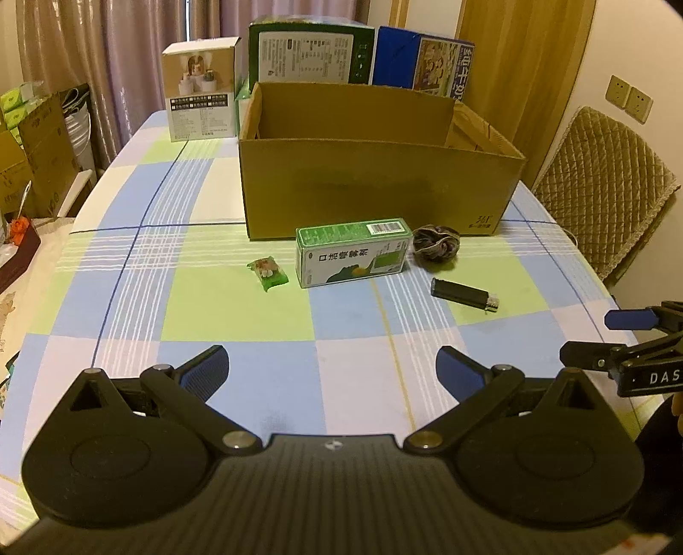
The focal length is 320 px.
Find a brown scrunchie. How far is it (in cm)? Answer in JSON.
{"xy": [437, 243], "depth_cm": 33.0}
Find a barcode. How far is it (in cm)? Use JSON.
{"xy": [389, 226], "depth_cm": 32.3}
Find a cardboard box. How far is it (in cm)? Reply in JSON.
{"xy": [325, 153], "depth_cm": 29.3}
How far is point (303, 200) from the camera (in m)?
0.334
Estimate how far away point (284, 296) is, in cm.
31.8
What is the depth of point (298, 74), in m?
0.450
